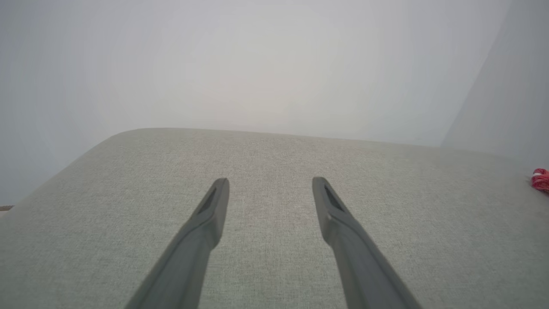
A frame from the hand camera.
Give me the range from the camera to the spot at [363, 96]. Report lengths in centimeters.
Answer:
64.6 cm
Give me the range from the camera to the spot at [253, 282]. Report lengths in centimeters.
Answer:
19.4 cm
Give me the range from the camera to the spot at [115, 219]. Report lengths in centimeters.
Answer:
24.0 cm
